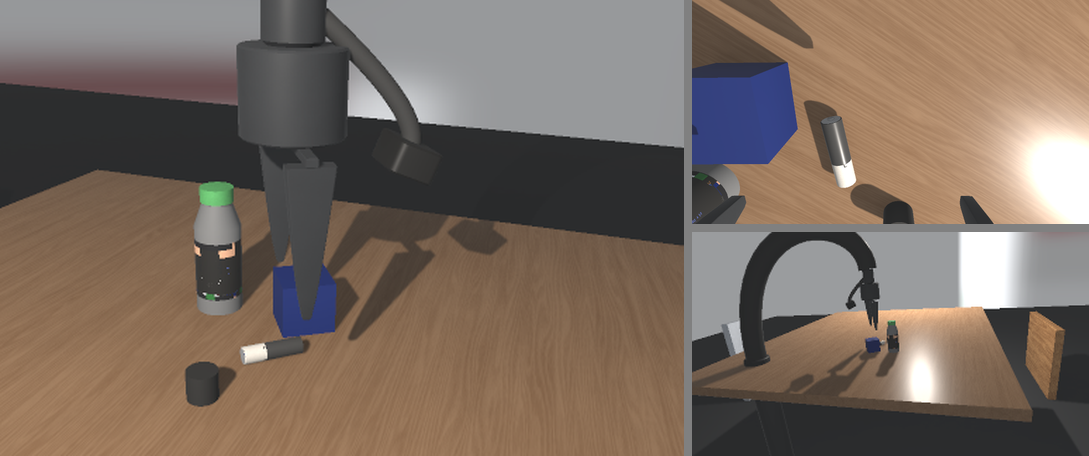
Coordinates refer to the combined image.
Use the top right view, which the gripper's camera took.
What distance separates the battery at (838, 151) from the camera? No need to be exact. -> 17 cm or so.
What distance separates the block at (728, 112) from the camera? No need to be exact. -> 12 cm or so.
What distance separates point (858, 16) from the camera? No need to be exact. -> 15 cm or so.
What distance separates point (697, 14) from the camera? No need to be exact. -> 15 cm or so.
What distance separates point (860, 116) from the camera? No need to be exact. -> 17 cm or so.
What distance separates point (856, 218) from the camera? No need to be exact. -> 20 cm or so.
